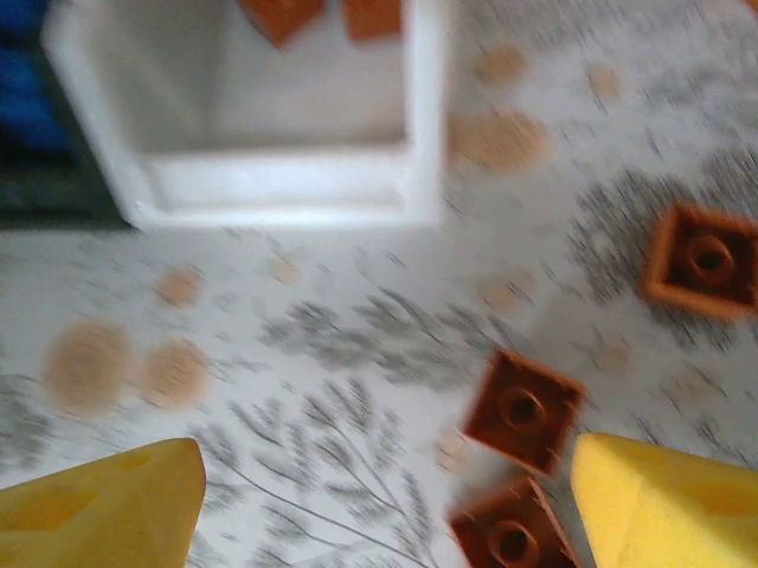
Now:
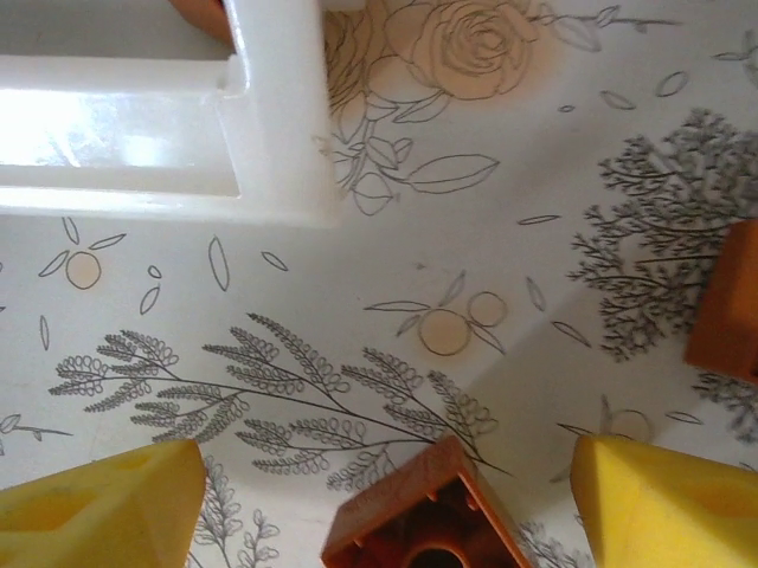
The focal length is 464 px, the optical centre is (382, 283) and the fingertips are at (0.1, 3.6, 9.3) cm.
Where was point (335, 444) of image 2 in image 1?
[435, 363]
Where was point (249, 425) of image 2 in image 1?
[382, 355]
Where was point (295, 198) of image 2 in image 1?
[425, 208]
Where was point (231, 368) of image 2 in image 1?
[369, 320]
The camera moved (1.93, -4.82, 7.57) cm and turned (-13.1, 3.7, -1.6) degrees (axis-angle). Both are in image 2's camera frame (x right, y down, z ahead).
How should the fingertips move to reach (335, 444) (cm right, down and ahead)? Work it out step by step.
Match in image 1: (435, 363)
Lens distortion: small
With the camera's turn undone = (435, 363) rotated by (13.1, -3.7, 1.6) degrees = (403, 257)
Parallax in y = 257 - 444 = -187 px
Pixels from centre = 257 - 283 = -26 px
Depth = (focal length * move down - pixels from centre * move ahead) / parallax = (464 * (-4.82) - (-26) * 7.57) / (-187) = (-2236.48 - (-196.82)) / (-187) = -2039.66 / (-187) = 10.9 cm
Right of the camera = (x - centre x) * depth / focal length = (335 - 382) * 10.9 / 464 = -1.1 cm
Down from the camera = (y - centre y) * depth / focal length = (444 - 283) * 10.9 / 464 = 3.8 cm
From the fingertips = (right, down, depth) - fingertips = (-1.1, 3.8, 10.9) - (0.1, 3.6, 9.3) = (-1.2, 0.2, 1.6) cm
Would closing now pinch that exact spot? maybe
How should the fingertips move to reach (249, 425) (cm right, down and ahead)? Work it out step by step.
Match in image 1: (382, 355)
Lens distortion: small
With the camera's turn undone = (382, 355) rotated by (13.1, -3.7, 1.6) degrees = (351, 248)
Parallax in y = 248 - 425 = -177 px
Pixels from centre = 248 - 283 = -35 px
Depth = (focal length * move down - pixels from centre * move ahead) / parallax = (464 * (-4.82) - (-35) * 7.57) / (-177) = (-2236.48 - (-264.95)) / (-177) = -1971.53 / (-177) = 11.1 cm
Right of the camera = (x - centre x) * depth / focal length = (249 - 382) * 11.1 / 464 = -3.2 cm
Down from the camera = (y - centre y) * depth / focal length = (425 - 283) * 11.1 / 464 = 3.4 cm
From the fingertips = (right, down, depth) - fingertips = (-3.2, 3.4, 11.1) - (0.1, 3.6, 9.3) = (-3.3, -0.2, 1.8) cm
Would closing now pinch that exact spot? no
